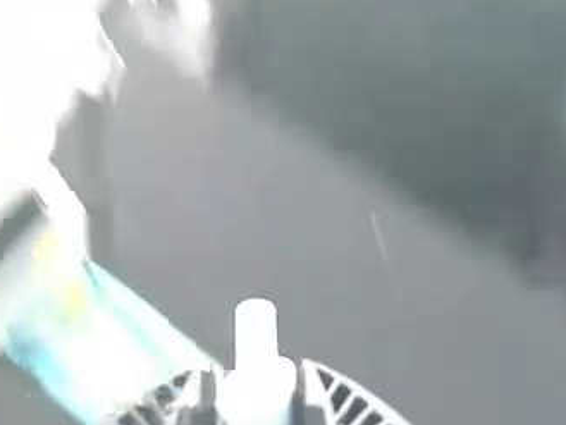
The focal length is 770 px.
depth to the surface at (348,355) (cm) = 42.2
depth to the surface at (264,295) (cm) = 44.4
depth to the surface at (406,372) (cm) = 41.8
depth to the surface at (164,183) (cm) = 50.0
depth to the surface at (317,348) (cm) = 42.2
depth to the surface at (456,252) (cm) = 49.2
